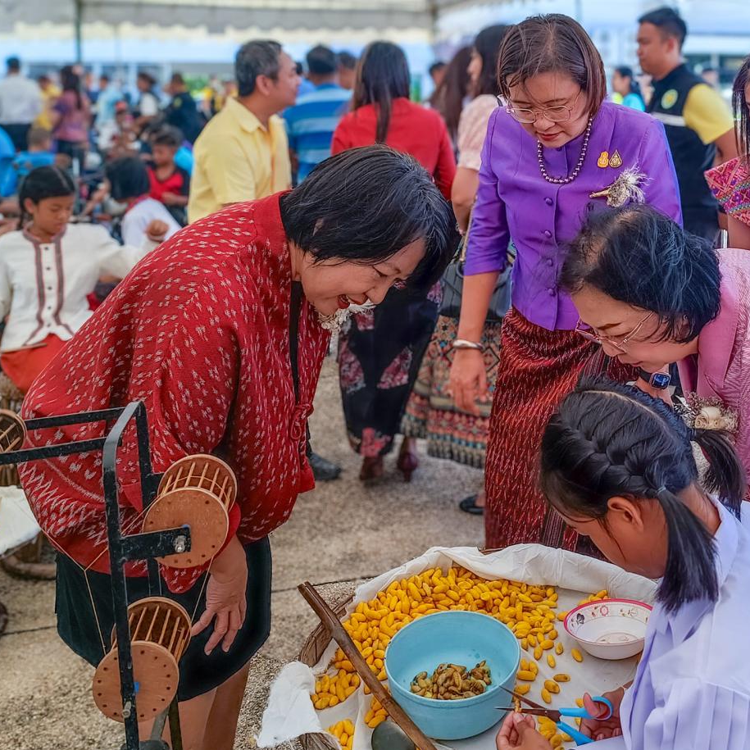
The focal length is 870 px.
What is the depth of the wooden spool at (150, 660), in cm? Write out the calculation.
Opposite edges: (174, 601), (114, 721)
True span ≈ 16.3 cm
Span in pixels = √((174 - 114)² + (721 - 601)²) = 134 px
Distance = focal length × true span / span in pixels = 870 × 16.3 / 134 = 105.8 cm
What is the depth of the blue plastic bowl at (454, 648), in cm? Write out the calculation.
Opposite edges: (384, 664), (519, 664)
True span ≈ 25.7 cm
Span in pixels = 519 - 384 = 135 px
Distance = focal length × true span / span in pixels = 870 × 25.7 / 135 = 165.6 cm
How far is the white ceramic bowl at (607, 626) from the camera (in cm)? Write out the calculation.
Opposite edges: (564, 627), (647, 627)
True span ≈ 16.7 cm
Span in pixels = 647 - 564 = 83 px
Distance = focal length × true span / span in pixels = 870 × 16.7 / 83 = 175.0 cm
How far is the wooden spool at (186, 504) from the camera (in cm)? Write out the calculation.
Opposite edges: (190, 455), (189, 567)
True span ≈ 13.9 cm
Span in pixels = √((190 - 189)² + (567 - 455)²) = 112 px
Distance = focal length × true span / span in pixels = 870 × 13.9 / 112 = 108.0 cm
